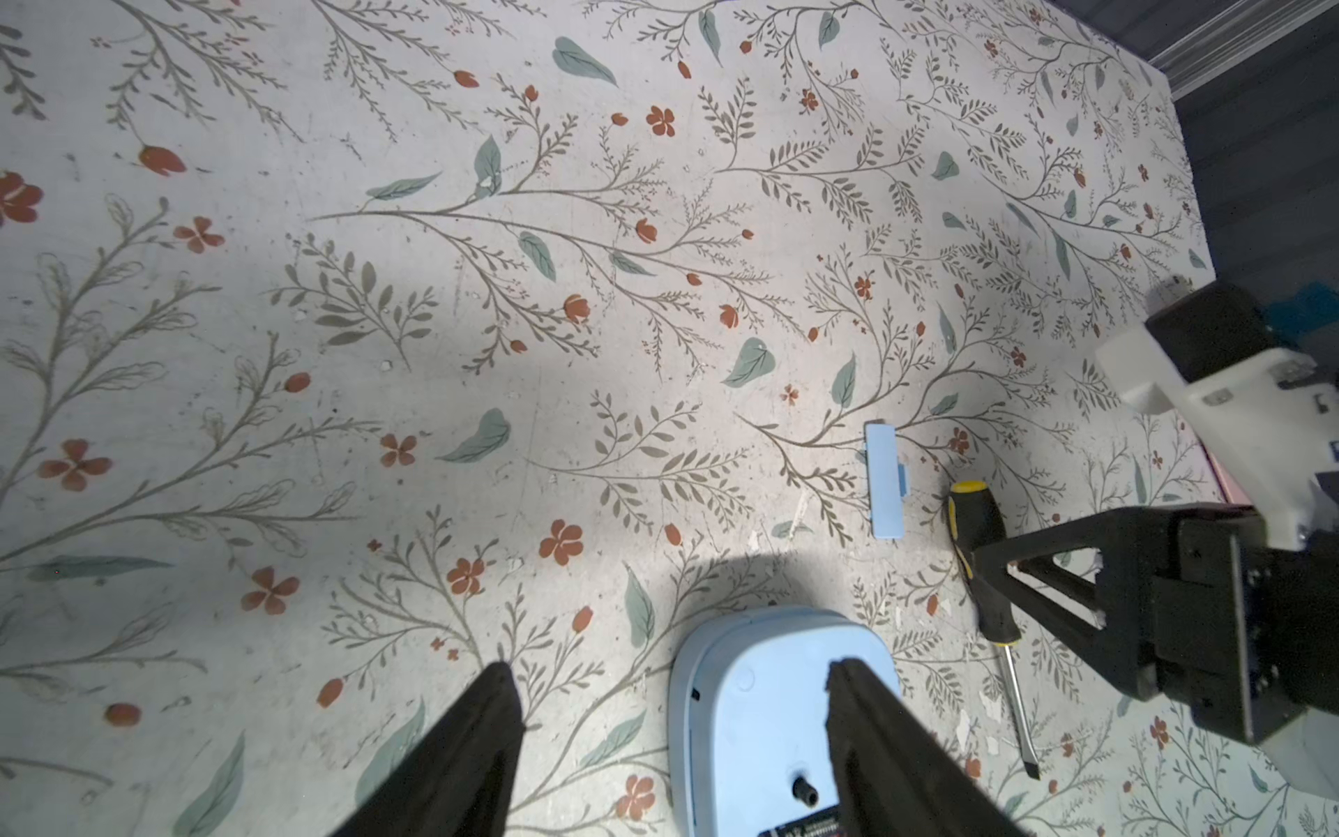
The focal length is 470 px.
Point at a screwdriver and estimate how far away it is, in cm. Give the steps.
Pixel: (973, 513)
Edges: (966, 481), (1032, 777)
Apparent size = sqrt((1032 - 966)^2 + (777 - 481)^2) = 303 px
True size ≈ 15.5 cm
Depth = focal length * true size / apparent size = 470 * 15.5 / 303 = 24.0 cm
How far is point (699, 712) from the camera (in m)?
0.163
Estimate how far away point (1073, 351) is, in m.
0.343
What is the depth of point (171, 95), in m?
0.161
